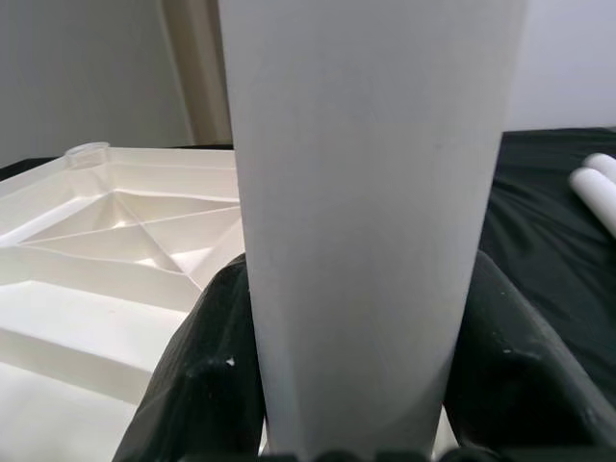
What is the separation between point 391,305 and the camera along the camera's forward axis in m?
0.054

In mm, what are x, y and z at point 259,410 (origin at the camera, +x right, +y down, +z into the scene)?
(-8, 31, 65)

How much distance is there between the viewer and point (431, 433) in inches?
2.66

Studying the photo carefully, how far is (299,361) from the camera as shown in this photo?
5.9 centimetres

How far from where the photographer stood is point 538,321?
5.7cm

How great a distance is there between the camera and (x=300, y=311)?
2.21 inches

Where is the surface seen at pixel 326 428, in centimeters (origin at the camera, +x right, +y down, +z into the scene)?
(0.3, 3.3, 6.3)

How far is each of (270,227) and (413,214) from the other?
0.020 meters

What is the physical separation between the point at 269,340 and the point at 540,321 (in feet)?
0.135

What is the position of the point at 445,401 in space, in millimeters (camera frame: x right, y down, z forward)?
(23, 30, 66)

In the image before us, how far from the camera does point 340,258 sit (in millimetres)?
53

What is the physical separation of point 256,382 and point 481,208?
4.4 cm

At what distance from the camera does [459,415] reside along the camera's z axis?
6.1 centimetres

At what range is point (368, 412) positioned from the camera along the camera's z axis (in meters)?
0.061

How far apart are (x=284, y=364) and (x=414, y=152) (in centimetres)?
3.7

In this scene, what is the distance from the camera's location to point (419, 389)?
6.0cm

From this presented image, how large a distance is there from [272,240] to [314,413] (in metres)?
0.030
